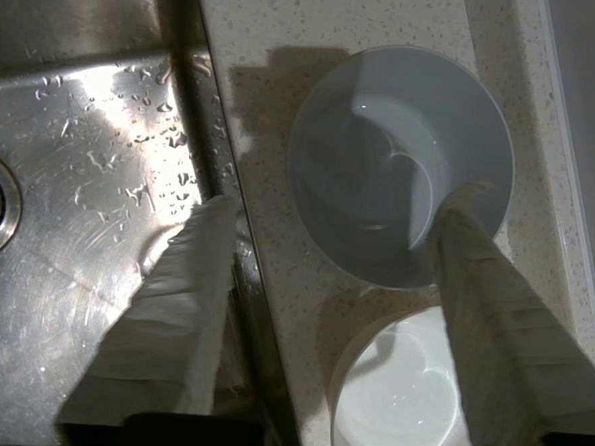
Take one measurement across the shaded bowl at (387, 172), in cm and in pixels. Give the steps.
True size: about 12.4 cm
Edges: (308, 232), (490, 95)
Apparent size = sqrt((490 - 308)^2 + (232 - 95)^2) = 228 px
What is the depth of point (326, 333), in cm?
25.8
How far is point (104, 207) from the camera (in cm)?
43.7
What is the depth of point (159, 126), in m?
0.444
